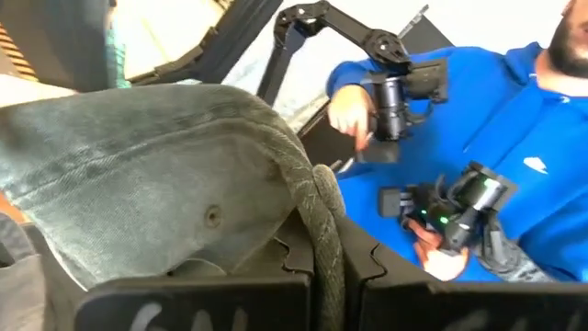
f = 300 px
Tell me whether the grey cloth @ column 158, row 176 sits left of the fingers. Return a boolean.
true
